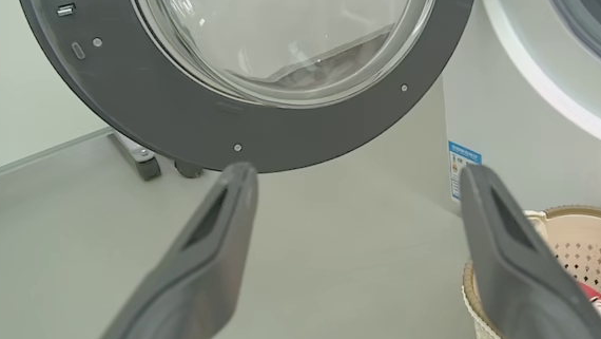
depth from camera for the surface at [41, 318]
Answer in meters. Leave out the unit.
0.770
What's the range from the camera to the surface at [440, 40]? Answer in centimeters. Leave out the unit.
55.5
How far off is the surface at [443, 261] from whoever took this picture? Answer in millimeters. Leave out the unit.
734
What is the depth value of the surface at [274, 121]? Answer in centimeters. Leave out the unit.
52.8
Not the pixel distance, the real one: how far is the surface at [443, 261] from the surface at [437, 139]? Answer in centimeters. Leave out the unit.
35.2
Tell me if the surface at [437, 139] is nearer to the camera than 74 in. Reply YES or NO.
YES
